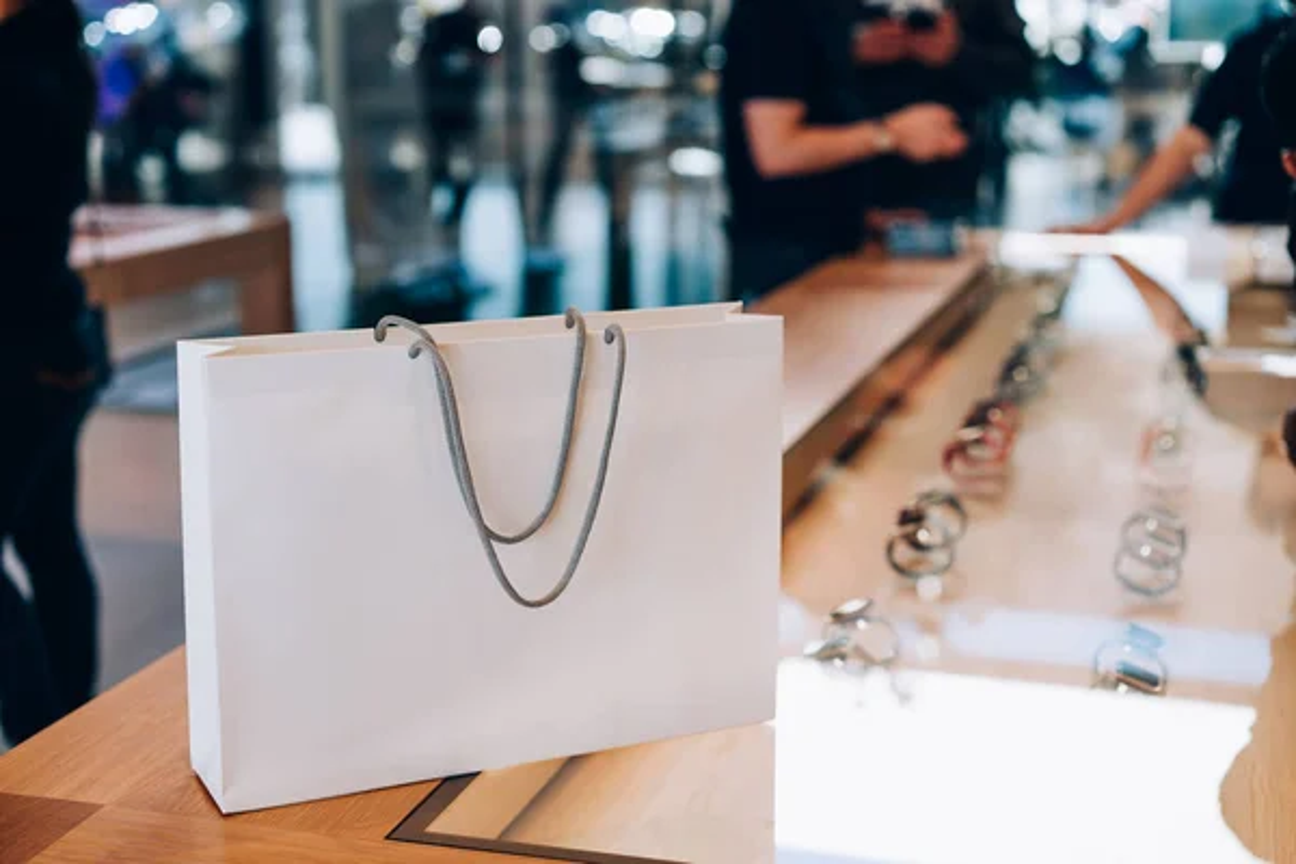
[request] How far into the scene is the white paper shopping bag, counting from the camera?
[reply] 1.61 metres.
[request] the depth at the rope handle at (x=562, y=461)?
[reply] 1.62 metres.
[request] From this vantage point, how far off is the point at (x=314, y=692)?
[reply] 1.60 metres.
[request] Depth to the point at (x=538, y=385), please.
[reply] 1.61 metres.
[request] Between the white paper shopping bag at (x=474, y=543) and the rope handle at (x=562, y=461), what's the distance?
[reply] 0.08 metres.
[request] How far apart, point to point, are the point at (x=463, y=579) and the point at (x=536, y=517)?
[reply] 0.06 metres.
